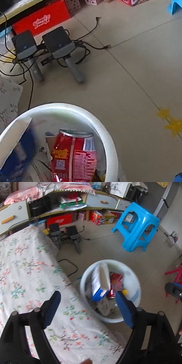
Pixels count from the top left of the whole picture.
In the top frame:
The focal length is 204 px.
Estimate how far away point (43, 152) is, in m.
0.303
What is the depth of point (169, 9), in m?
0.796
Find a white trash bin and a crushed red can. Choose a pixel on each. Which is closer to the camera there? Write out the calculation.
White trash bin: at (109, 149), depth ≈ 22.9 cm
Crushed red can: at (75, 157), depth ≈ 27.9 cm
Compare the depths: 22.9 < 27.9
Answer: white trash bin
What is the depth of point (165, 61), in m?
0.669
